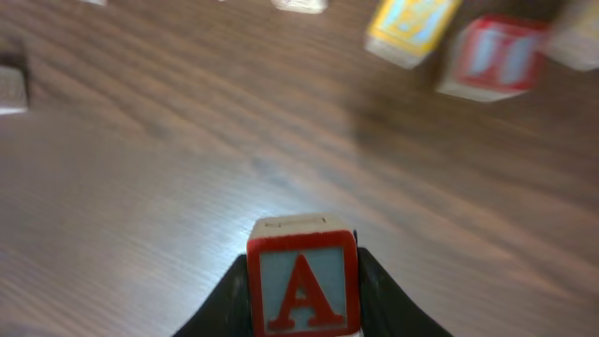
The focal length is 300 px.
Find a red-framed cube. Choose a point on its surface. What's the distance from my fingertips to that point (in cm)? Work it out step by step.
Where the fingertips would meet: pixel (296, 278), depth ≈ 9.5 cm
Red-framed cube: pixel (302, 252), depth ≈ 8.2 cm
Forward = object depth − fingertip depth = 8.2 − 9.5 = -1.3 cm
Right of the fingertips ≈ 0.2 cm
Down from the fingertips ≈ -1.2 cm
Total distance = √(forward² + right² + down²) = √((-1.3)² + 0.2² + (-1.2)²) = 1.8 cm
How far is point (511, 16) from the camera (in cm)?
15.9
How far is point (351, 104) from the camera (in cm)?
18.0
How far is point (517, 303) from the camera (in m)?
0.17
